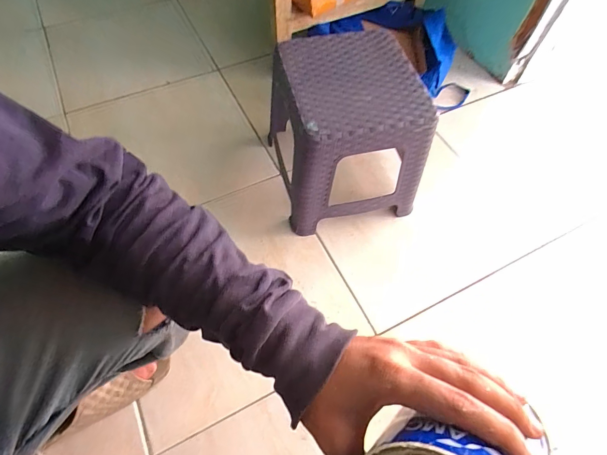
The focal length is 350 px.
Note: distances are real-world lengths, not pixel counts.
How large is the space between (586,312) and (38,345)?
3.588 feet

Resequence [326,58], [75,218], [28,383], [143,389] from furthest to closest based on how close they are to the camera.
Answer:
[326,58]
[143,389]
[28,383]
[75,218]

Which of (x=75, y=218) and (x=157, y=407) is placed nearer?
(x=75, y=218)

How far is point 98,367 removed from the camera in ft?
1.097

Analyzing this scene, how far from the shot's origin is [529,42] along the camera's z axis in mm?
962

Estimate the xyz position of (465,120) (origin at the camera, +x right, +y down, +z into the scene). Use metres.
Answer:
(0.450, -0.296, 0.987)

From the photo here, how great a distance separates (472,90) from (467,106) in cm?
6.0

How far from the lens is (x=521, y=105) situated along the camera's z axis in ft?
3.499

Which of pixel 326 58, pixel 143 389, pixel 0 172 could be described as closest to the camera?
pixel 0 172

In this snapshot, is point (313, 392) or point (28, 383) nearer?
point (313, 392)

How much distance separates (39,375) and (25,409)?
0.035 m

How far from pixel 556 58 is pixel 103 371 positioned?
127.1 cm

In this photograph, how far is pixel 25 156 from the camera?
0.715 ft

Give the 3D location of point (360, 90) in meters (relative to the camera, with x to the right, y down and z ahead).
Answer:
(0.097, -0.233, 0.601)

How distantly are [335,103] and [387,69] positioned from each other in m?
0.134

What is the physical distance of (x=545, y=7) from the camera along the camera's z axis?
0.892 metres

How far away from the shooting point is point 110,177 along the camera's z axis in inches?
10.29

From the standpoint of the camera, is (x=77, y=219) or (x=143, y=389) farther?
(x=143, y=389)

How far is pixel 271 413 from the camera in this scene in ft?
1.819

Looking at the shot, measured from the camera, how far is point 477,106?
99.5cm

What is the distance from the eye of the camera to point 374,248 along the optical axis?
75.4 centimetres

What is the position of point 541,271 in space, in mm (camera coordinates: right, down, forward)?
(600, 112, 895)

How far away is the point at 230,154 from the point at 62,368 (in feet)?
2.062
